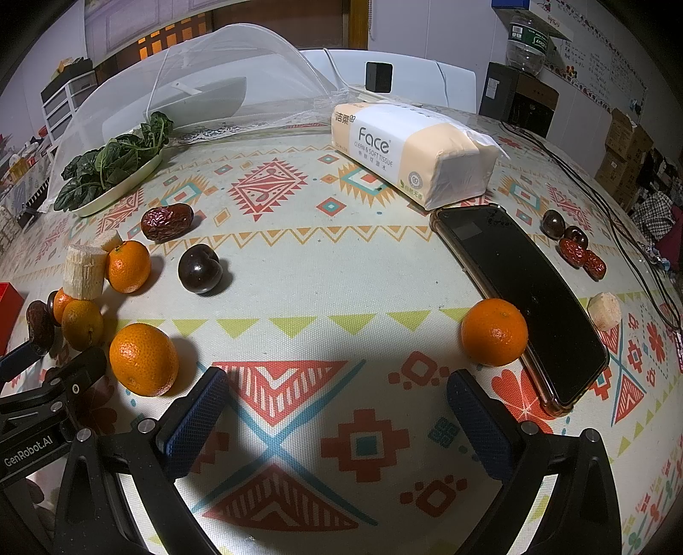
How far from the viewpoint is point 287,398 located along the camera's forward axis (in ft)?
0.359

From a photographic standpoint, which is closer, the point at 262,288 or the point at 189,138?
the point at 262,288

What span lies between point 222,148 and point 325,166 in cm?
16.0

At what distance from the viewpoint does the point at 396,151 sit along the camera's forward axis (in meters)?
0.173

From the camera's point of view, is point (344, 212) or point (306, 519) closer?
point (306, 519)

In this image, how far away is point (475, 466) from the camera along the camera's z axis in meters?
0.086

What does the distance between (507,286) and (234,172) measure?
0.258 m

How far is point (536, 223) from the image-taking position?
193 millimetres

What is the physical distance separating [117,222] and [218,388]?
0.240m

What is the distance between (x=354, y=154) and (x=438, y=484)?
0.835 ft

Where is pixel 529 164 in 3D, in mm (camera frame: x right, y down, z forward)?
(304, -206, 293)

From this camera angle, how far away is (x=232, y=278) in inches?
5.91

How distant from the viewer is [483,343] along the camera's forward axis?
10.5cm

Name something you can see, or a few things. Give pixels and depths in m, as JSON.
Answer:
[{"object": "tissue pack", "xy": [410, 153], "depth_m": 0.163}, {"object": "black phone", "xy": [520, 294], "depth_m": 0.128}, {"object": "plum", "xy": [200, 268], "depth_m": 0.128}]

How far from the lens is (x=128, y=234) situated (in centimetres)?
18.3

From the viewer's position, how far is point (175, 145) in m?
0.293

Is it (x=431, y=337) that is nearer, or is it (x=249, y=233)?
(x=431, y=337)

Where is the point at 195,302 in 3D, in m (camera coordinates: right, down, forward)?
(-0.085, 0.005, 0.140)
